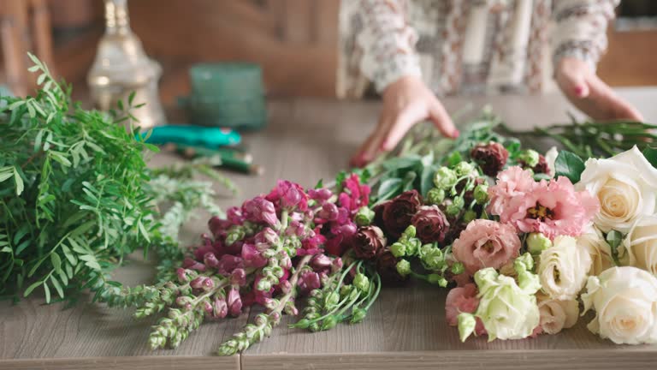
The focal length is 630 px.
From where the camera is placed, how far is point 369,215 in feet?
2.32

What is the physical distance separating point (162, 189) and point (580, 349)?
0.60m

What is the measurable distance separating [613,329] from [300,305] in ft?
0.97

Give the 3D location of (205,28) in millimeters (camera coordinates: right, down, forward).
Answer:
(-689, -877, 3555)

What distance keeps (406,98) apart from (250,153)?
0.30 metres

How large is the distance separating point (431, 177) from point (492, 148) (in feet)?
0.27

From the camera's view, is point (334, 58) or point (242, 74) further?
point (334, 58)

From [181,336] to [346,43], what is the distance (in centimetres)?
111

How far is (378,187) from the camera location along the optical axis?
859mm

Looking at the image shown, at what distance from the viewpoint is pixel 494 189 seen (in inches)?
25.2

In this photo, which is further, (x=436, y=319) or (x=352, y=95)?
(x=352, y=95)

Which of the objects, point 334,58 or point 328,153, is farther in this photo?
point 334,58

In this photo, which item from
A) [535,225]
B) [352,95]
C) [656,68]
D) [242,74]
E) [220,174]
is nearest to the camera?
[535,225]

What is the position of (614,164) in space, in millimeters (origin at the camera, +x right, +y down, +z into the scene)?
(280, -21, 621)

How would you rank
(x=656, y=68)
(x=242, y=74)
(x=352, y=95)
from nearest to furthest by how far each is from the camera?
(x=242, y=74) < (x=352, y=95) < (x=656, y=68)

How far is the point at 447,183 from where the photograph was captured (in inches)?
27.0

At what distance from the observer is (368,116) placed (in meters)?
1.37

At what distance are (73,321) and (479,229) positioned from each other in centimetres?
42

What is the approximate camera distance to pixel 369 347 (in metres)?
0.59

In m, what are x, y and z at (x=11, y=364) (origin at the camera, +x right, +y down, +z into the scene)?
(-0.29, 0.17, 0.58)

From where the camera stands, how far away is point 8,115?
2.39ft

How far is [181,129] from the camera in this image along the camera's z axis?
3.93 ft

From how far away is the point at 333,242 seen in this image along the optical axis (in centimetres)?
69
